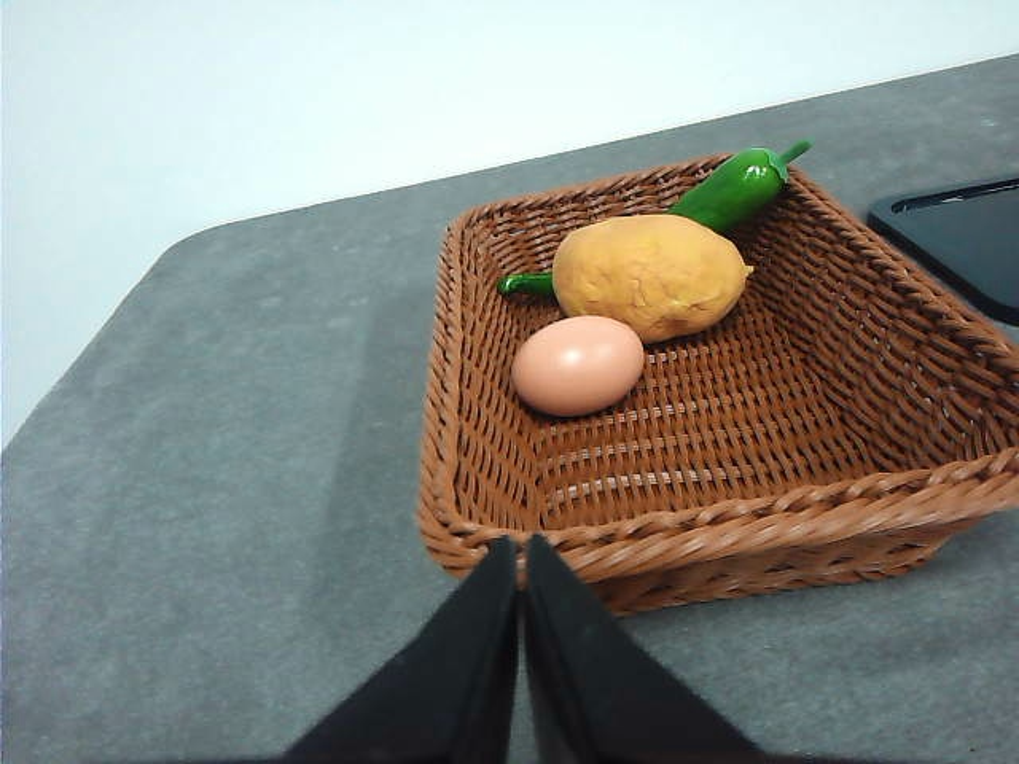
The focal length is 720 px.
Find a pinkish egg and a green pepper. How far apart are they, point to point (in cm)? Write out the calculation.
Pinkish egg: at (578, 363), depth ≈ 30.8 cm
Green pepper: at (728, 187), depth ≈ 37.9 cm
Difference across the image ≈ 12.6 cm
Depth difference = 37.9 - 30.8 = 7.1 cm
Straight-line distance = sqrt(difference across the image^2 + depth difference^2) = sqrt(12.6^2 + 7.1^2) = 14.5 cm
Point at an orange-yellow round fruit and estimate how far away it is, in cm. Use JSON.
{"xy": [648, 277], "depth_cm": 33.1}
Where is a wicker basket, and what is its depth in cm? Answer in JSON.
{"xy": [890, 510], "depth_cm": 18.9}
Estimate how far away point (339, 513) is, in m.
0.319
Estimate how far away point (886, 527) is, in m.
0.189
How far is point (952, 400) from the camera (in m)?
0.242
